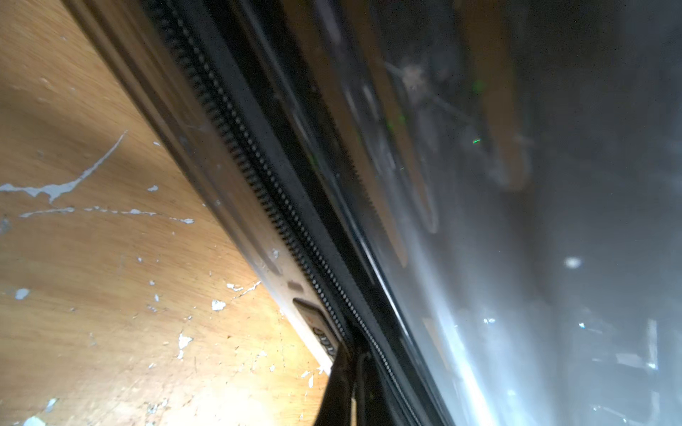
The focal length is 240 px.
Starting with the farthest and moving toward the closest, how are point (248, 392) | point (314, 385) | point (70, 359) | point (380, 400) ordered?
point (314, 385) → point (248, 392) → point (70, 359) → point (380, 400)

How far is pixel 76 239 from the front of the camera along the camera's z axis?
119 mm

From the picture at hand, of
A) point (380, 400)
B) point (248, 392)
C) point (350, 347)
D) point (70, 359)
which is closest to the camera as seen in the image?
point (380, 400)

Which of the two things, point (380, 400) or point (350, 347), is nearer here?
point (380, 400)

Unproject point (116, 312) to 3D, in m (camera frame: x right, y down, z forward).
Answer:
(-0.122, 0.050, 0.127)

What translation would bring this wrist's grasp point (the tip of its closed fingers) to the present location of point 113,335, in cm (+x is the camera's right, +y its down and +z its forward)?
(-12.3, 1.1, 3.1)

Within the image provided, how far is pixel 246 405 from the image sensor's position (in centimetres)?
16.9

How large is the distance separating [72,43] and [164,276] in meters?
0.122

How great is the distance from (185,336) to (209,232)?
0.199 ft

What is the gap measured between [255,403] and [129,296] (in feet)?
0.362

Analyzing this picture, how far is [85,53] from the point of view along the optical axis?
0.406ft

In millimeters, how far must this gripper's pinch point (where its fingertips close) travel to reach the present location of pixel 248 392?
123

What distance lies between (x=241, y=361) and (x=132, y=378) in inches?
2.34

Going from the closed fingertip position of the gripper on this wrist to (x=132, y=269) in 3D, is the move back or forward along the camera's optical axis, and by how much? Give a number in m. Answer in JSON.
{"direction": "forward", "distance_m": 0.037}

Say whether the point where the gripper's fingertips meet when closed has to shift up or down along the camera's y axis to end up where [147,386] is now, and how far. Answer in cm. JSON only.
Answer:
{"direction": "down", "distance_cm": 4.2}

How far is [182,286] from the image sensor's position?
14.7 cm

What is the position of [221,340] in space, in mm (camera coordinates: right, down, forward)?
(-82, 80, 160)

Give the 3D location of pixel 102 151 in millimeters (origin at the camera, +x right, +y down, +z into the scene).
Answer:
(-129, -31, 126)

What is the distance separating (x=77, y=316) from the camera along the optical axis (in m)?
0.118

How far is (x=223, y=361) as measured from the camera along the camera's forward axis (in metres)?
0.161

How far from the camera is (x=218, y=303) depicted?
0.523ft

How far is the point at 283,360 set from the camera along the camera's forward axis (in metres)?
0.189

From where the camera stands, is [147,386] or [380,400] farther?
[147,386]

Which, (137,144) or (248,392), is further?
(248,392)

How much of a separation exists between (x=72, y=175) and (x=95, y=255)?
3.9 cm

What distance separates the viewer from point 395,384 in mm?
91

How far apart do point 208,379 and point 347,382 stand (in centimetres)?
13.1
